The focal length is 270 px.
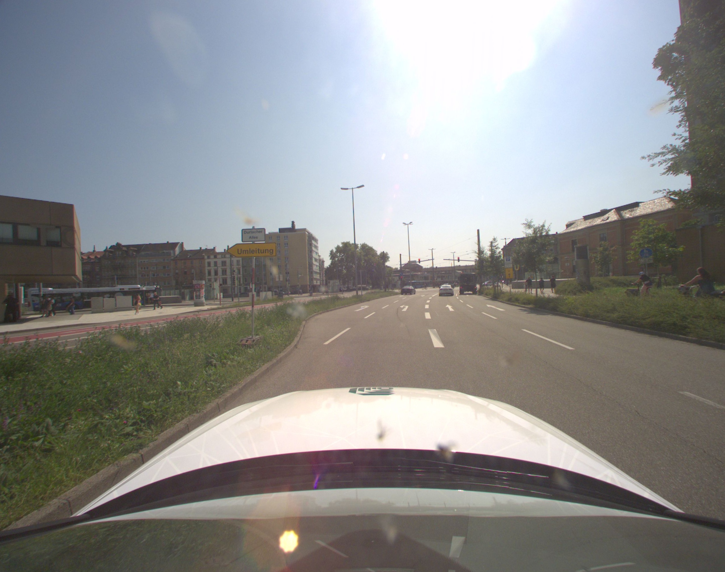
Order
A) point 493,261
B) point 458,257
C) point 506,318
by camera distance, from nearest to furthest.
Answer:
point 506,318
point 493,261
point 458,257

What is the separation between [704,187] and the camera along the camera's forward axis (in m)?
6.40

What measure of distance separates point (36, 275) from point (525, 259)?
30450 millimetres

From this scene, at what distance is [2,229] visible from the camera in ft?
53.2

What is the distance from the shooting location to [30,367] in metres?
4.09

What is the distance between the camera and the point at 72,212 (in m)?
18.0

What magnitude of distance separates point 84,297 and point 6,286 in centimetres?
2134

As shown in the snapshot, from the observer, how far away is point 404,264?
50.0 m

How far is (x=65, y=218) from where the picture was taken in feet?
58.3

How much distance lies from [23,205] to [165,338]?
19.9 meters

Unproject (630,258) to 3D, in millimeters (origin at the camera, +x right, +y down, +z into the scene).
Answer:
(19822, -1954, 20421)

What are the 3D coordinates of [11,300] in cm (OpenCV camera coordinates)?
(-2253, 99, 1716)

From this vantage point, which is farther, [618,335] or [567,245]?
[567,245]

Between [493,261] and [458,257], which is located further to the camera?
[458,257]

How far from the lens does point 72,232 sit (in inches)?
707

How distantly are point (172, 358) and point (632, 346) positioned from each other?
9717 mm

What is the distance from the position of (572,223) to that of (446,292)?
4377 cm

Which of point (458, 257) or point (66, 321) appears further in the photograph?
point (458, 257)

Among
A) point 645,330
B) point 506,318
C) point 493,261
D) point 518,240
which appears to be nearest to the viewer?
point 645,330

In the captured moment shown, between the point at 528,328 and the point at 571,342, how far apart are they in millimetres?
2262

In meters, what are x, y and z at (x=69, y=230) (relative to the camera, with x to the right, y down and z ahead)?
(-19.70, -3.51, 17.90)

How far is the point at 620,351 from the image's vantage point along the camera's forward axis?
5944 millimetres

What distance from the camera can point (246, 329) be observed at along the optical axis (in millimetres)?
8695
